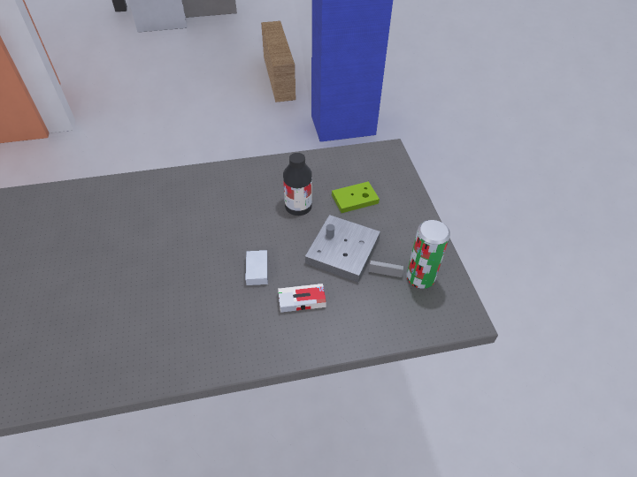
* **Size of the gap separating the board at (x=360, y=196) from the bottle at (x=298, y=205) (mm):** 48
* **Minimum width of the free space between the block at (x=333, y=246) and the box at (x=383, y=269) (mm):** 7
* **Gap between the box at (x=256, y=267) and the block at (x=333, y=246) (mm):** 70
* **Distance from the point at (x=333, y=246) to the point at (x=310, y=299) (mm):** 122
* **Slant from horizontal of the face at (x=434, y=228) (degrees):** 0
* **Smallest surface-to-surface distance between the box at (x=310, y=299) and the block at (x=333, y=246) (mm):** 39
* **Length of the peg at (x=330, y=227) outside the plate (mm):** 24
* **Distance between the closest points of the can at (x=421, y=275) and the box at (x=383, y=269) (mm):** 8
